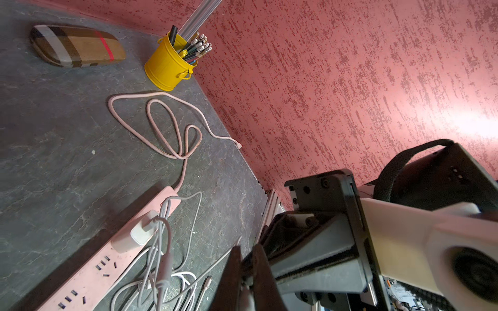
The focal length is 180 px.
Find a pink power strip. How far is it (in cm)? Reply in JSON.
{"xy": [80, 294], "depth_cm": 21.3}
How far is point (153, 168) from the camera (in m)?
0.389
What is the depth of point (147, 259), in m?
0.306
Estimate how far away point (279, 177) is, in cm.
80.9
